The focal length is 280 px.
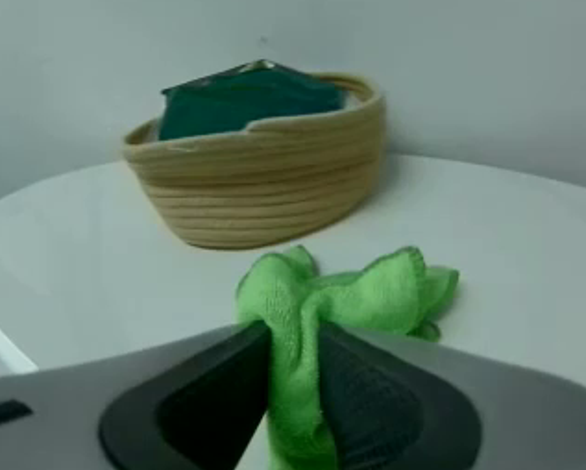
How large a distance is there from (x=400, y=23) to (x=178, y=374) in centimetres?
28.1

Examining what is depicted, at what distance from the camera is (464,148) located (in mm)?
253

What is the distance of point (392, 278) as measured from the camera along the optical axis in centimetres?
12.0

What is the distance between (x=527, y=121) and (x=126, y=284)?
392 millimetres

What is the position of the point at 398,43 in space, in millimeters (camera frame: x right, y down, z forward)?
(96, -168, 203)

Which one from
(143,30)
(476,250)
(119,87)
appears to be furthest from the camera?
(119,87)

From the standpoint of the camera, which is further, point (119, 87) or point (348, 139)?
point (119, 87)

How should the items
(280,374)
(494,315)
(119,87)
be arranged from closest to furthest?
(280,374), (494,315), (119,87)

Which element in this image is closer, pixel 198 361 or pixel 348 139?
pixel 198 361

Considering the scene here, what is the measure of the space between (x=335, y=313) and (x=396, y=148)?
0.218 m

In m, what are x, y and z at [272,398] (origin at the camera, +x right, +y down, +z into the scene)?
(-0.008, 0.070, 0.112)

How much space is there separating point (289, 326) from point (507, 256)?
15.7cm

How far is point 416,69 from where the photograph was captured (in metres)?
0.214

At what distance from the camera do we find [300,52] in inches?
9.13

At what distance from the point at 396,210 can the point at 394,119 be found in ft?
0.345

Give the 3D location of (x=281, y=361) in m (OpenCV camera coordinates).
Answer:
(-0.004, 0.052, 0.111)

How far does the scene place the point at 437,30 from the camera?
18.5 cm

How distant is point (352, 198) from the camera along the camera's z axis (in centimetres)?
21.1

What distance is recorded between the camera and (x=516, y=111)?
0.690ft

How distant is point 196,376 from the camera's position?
0.234 feet

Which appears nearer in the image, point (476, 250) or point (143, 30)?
point (476, 250)

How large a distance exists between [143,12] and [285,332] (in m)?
0.355

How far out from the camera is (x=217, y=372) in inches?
3.08
